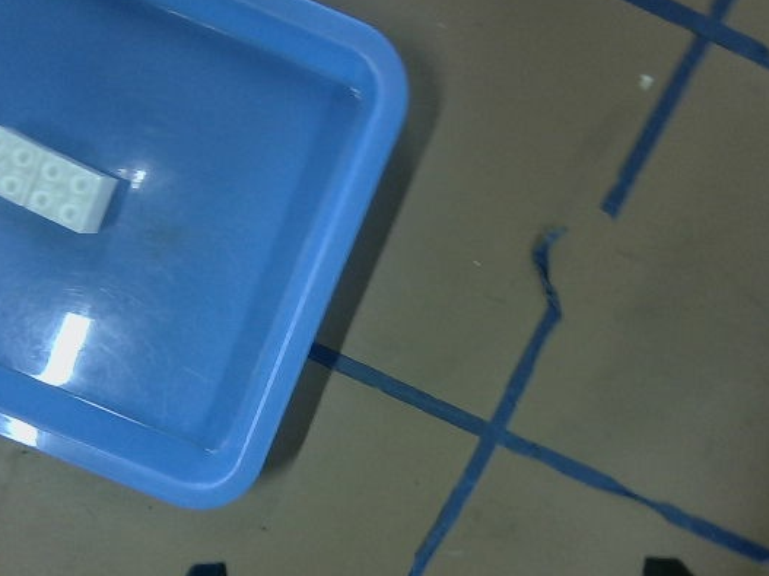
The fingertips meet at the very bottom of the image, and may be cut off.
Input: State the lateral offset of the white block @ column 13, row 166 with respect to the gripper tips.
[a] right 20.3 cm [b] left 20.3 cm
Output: b
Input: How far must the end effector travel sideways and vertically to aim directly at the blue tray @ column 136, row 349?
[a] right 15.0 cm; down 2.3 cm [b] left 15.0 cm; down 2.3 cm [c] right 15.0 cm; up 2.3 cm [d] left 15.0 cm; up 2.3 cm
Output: d
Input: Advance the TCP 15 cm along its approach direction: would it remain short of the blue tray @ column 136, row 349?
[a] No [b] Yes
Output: b
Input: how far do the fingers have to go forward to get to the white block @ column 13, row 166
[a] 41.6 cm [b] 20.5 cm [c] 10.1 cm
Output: b
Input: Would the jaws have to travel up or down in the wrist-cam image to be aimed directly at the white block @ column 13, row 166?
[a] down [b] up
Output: b
